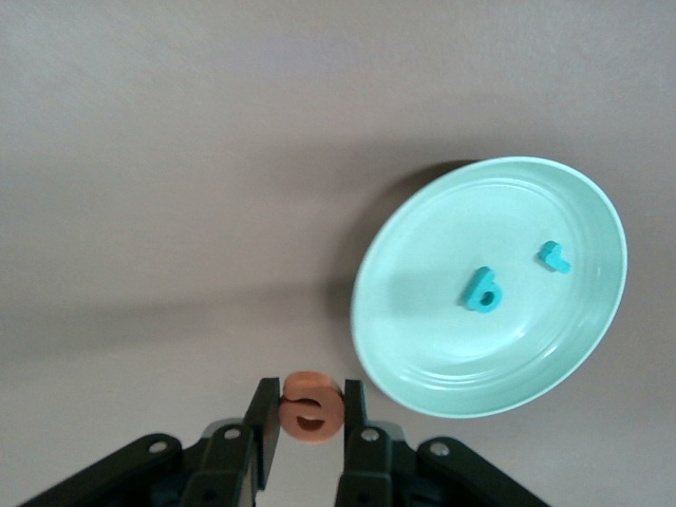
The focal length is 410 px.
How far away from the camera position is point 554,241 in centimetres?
29.6

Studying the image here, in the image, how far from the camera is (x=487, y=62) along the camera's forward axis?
9.84 inches

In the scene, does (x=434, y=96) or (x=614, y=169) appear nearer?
(x=434, y=96)

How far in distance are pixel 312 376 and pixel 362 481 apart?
0.202ft

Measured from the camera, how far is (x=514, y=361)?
0.325 m

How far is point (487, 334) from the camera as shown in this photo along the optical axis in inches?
12.49

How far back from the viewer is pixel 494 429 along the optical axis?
0.359m

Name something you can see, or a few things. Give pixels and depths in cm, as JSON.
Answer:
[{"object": "green plate", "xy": [423, 360], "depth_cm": 31.4}]

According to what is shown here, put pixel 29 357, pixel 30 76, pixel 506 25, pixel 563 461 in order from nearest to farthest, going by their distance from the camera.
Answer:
pixel 30 76, pixel 506 25, pixel 29 357, pixel 563 461

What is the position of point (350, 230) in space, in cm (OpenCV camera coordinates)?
(0.6, -1.6, 27.4)

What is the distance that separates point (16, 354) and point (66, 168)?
0.439 feet

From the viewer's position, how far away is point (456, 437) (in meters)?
0.355

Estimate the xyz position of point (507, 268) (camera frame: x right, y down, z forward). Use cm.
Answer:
(12.2, 1.0, 29.9)

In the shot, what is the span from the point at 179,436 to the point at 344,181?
0.760 feet

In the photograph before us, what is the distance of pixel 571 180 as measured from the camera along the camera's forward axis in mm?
261

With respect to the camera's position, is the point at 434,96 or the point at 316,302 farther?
the point at 316,302

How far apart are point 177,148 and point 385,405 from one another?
0.802 ft

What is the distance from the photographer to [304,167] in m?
0.255
